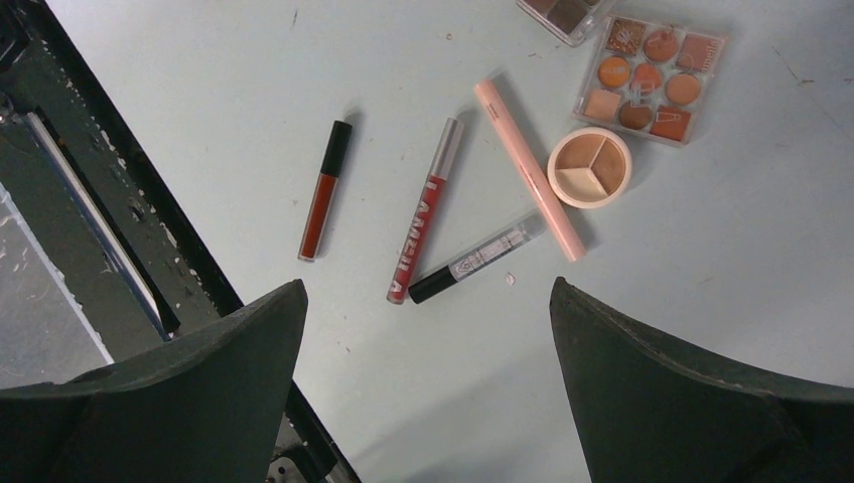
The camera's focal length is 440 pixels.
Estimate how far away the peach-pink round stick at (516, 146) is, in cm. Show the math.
Actual size ~ 12.8 cm
Edge pixels: (481, 83), (579, 258)
Apparent size = sqrt((579 - 481)**2 + (258 - 83)**2) = 201 px
Depth = focal length * actual size / apparent size = 440 * 12.8 / 201 = 28.0 cm
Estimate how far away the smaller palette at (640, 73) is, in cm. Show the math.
Actual size ~ 6.8 cm
Edge pixels: (594, 58), (704, 95)
Apparent size = sqrt((704 - 594)**2 + (95 - 58)**2) = 116 px
Depth = focal length * actual size / apparent size = 440 * 6.8 / 116 = 25.8 cm
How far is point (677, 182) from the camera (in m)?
0.267
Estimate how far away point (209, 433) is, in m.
0.084
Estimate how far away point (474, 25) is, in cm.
28.5
